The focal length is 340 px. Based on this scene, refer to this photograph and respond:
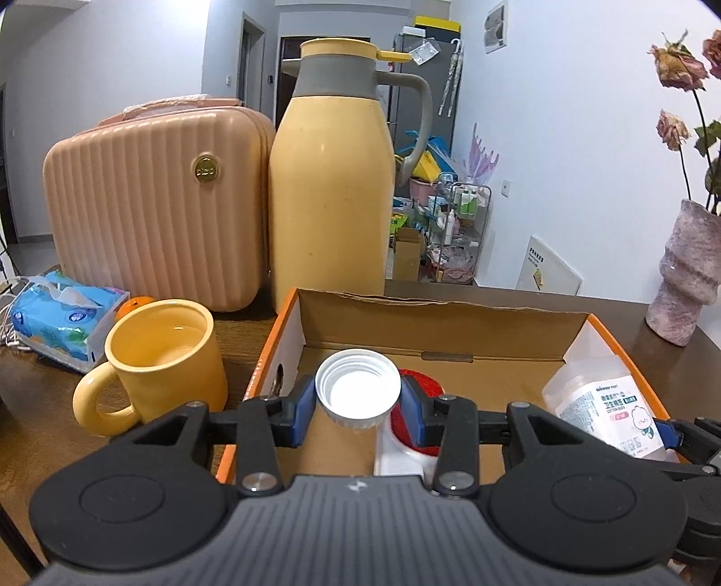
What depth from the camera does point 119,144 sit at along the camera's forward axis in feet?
0.84

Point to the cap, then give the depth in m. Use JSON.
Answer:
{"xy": [358, 390], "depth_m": 0.146}

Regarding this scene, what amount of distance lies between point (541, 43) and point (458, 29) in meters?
1.56

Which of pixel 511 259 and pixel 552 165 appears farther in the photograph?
pixel 511 259

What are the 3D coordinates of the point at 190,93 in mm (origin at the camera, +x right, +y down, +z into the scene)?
(-1245, -1526, 1924)

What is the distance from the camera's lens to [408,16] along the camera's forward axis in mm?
3080

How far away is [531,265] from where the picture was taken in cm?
131.3

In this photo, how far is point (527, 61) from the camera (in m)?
1.22

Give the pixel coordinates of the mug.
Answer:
[167, 356]

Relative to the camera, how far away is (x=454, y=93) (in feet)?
7.70

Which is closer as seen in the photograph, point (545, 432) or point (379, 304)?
point (545, 432)

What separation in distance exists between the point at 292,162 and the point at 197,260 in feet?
0.48

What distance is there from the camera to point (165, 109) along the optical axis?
0.30 m

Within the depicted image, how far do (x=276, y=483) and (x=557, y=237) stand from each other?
1374 millimetres

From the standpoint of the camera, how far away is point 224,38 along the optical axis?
201.2 cm

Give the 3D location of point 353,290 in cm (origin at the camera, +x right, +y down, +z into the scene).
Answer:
(-0.6, -1.1, 36.8)

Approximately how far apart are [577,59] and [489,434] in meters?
1.46

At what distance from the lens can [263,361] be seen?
8.66 inches

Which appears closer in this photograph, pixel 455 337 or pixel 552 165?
pixel 455 337
